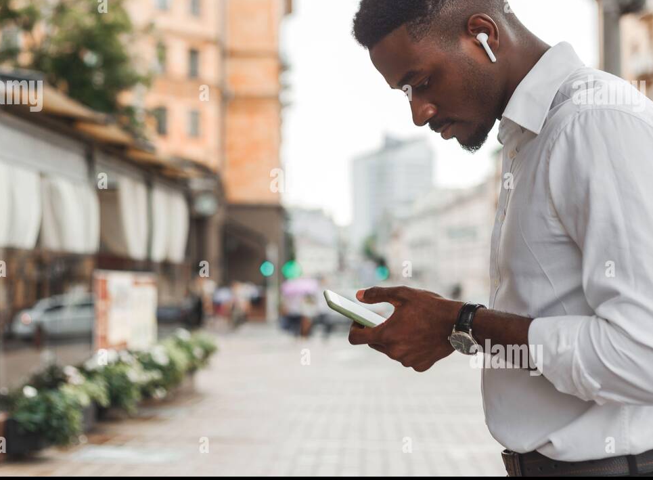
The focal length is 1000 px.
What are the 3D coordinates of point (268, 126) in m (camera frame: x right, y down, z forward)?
(-2.92, -5.74, 50.72)

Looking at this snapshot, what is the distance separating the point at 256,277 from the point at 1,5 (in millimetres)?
28072

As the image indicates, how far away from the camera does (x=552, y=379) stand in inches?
65.0

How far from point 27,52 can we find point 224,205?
25.8 meters

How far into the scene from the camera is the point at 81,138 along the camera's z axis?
11.0m

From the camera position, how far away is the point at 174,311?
16.1m

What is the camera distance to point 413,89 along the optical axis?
1866mm

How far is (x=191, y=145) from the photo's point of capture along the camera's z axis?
152ft

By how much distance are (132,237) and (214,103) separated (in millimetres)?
34849

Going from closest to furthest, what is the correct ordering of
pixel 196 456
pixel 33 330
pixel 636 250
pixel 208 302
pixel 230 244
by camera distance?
pixel 636 250
pixel 196 456
pixel 33 330
pixel 208 302
pixel 230 244

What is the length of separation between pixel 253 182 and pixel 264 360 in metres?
27.3

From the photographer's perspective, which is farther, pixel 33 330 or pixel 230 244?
pixel 230 244

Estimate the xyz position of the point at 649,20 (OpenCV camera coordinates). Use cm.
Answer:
(1518, -1029, 4709)

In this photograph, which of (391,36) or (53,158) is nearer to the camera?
(391,36)

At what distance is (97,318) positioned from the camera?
1137 centimetres

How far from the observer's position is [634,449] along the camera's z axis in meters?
1.74

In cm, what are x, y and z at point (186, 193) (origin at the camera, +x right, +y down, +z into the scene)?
(-230, -77, 1638)

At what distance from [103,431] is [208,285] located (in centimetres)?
2935

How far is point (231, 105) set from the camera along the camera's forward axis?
51.0 metres

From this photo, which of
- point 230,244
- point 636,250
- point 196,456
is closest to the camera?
point 636,250

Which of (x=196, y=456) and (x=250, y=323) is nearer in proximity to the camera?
(x=196, y=456)

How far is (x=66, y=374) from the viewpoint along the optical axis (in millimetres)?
10216

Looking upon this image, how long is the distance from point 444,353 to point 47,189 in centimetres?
888
